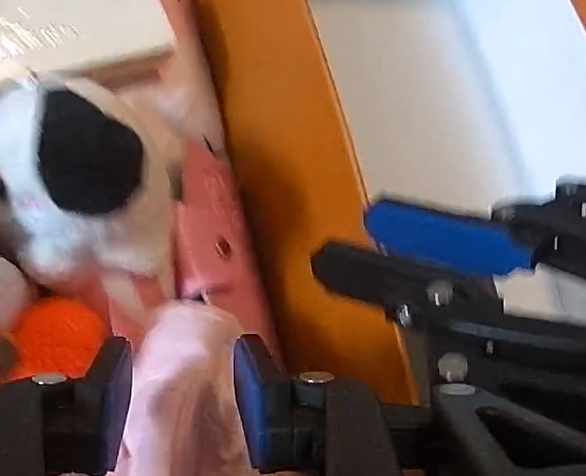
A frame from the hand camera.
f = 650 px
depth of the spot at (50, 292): 22 centimetres
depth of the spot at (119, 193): 20 centimetres
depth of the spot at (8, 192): 21 centimetres
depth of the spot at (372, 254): 19 centimetres
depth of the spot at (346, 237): 25 centimetres
